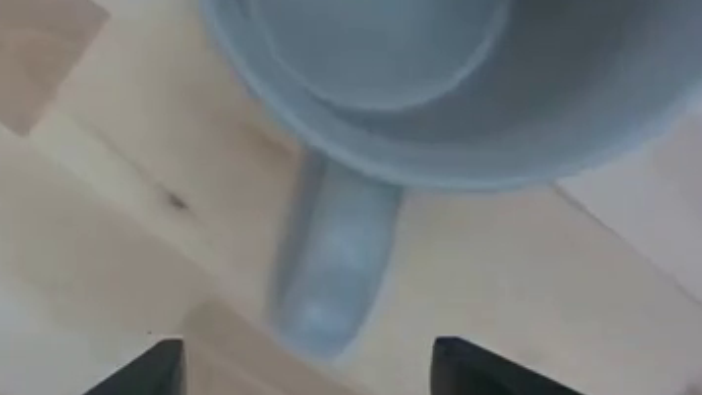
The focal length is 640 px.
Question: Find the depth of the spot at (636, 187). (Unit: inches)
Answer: 8.8 in

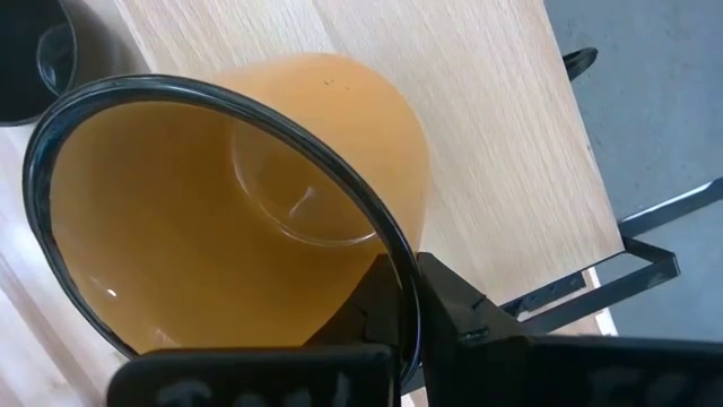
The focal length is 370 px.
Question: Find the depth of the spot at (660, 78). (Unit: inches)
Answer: 42.8 in

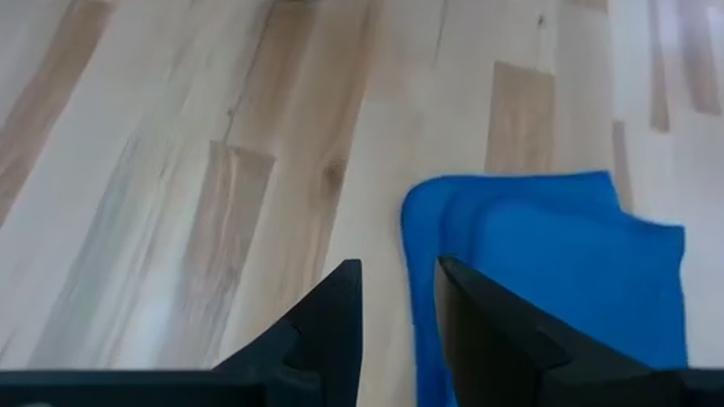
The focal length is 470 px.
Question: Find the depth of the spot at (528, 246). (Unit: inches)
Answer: 10.9 in

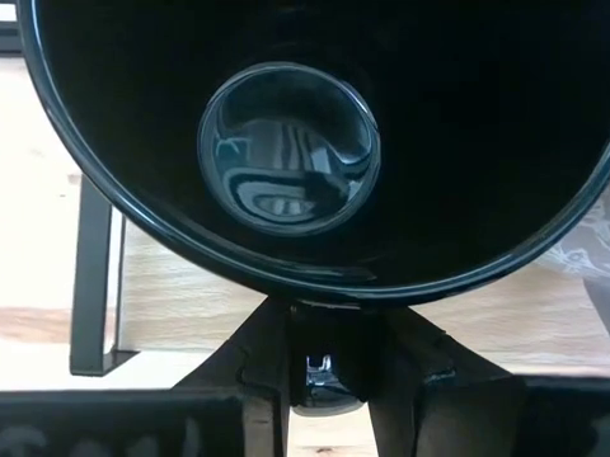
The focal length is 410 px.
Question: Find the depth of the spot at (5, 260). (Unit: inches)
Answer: 12.0 in

